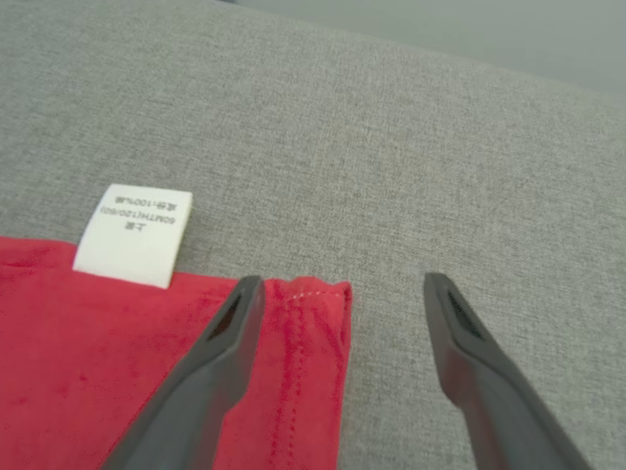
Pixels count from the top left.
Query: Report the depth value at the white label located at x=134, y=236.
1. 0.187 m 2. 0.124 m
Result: 2
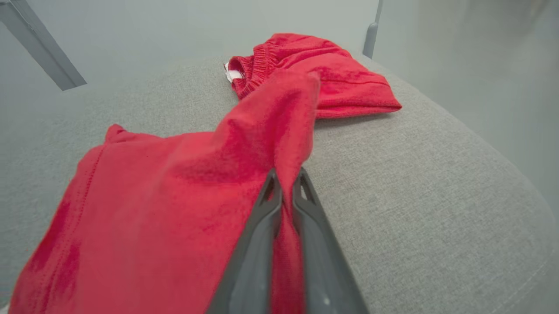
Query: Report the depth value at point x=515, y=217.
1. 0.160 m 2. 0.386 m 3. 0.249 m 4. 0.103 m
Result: 1
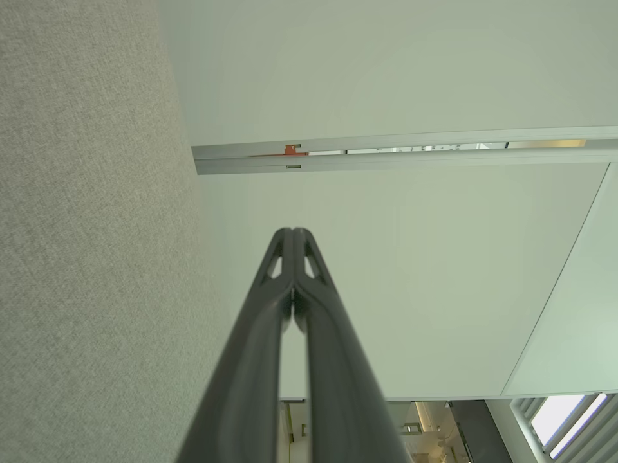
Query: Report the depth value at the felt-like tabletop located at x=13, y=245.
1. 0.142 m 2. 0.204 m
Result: 1
